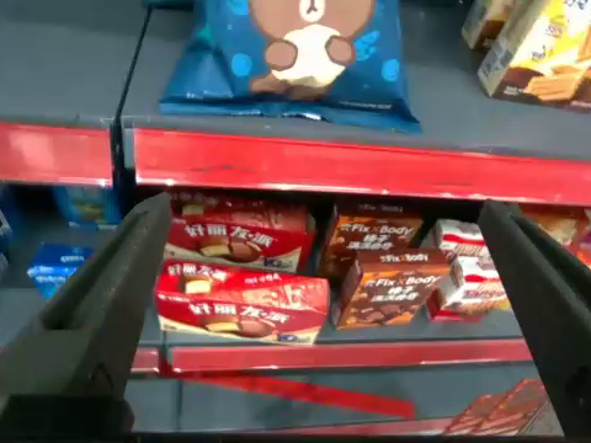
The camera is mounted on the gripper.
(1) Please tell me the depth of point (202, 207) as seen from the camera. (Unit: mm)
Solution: 684 millimetres
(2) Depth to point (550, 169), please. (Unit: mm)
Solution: 387 millimetres
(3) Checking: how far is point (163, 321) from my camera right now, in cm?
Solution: 65.0 centimetres
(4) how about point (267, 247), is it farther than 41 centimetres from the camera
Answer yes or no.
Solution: yes
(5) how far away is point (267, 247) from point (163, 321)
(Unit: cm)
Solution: 21.0 centimetres
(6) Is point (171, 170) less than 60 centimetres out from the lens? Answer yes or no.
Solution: yes
